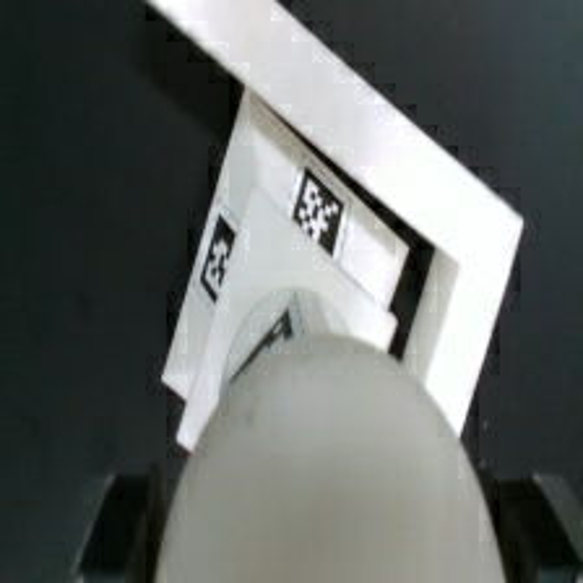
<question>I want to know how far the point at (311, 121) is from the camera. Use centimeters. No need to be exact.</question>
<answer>16</answer>
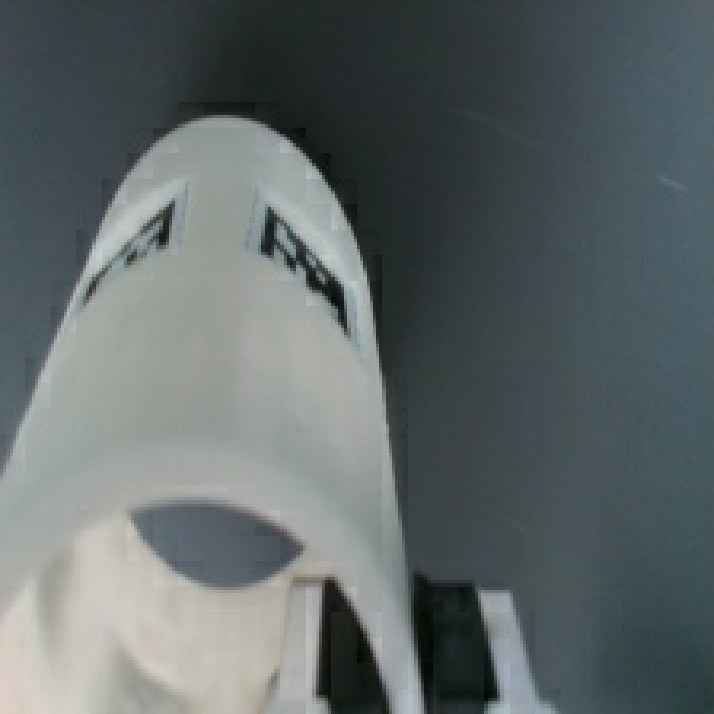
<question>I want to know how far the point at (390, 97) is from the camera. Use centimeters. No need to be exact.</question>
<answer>16</answer>
